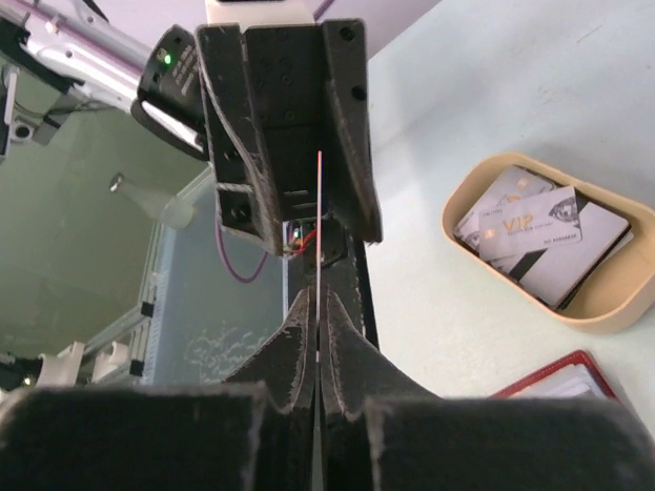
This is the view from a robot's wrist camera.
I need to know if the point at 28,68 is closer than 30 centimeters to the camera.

no

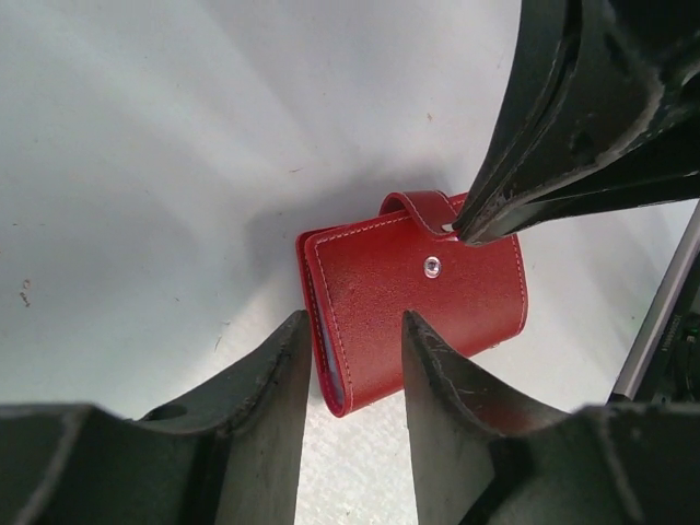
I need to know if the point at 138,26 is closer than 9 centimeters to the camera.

no

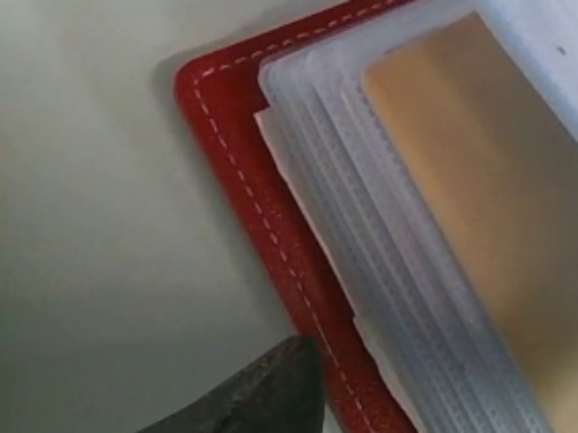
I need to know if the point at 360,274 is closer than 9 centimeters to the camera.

no

